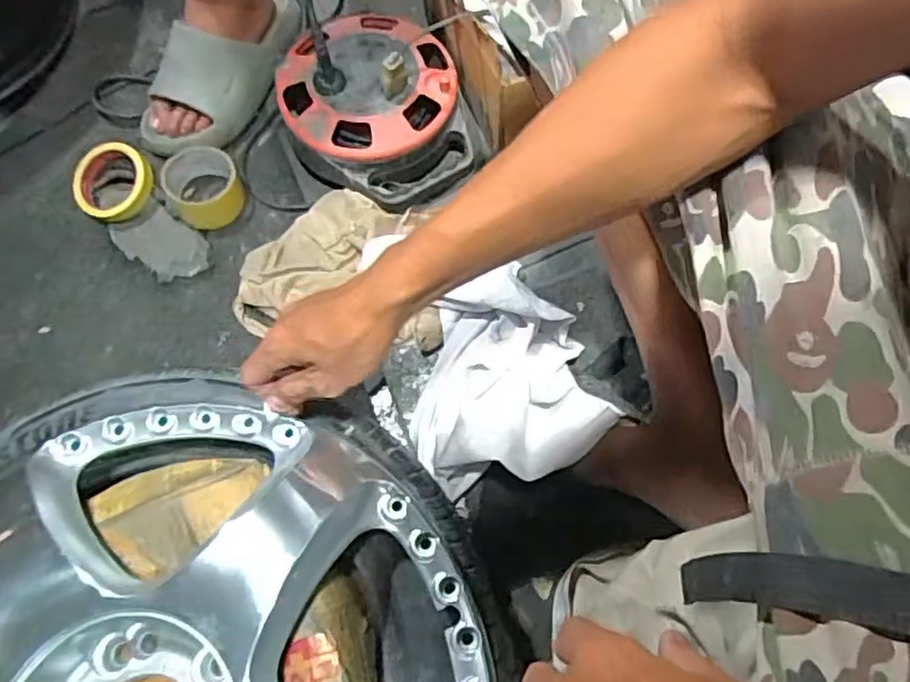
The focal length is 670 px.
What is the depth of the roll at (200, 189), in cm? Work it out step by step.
Edge pixels: (161, 188), (245, 189)
Actual size: about 9.9 cm
Size in pixels = sqrt((245 - 161)^2 + (189 - 188)^2) = 84 px
Distance from the camera = focal length * actual size / size in pixels = 670 * 9.9 / 84 = 79.0 cm
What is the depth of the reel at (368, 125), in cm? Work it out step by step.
Edge pixels: (337, 16), (411, 207)
Actual size: about 23.4 cm
Size in pixels = sqrt((411 - 337)^2 + (207 - 16)^2) = 205 px
Distance from the camera = focal length * actual size / size in pixels = 670 * 23.4 / 205 = 76.5 cm
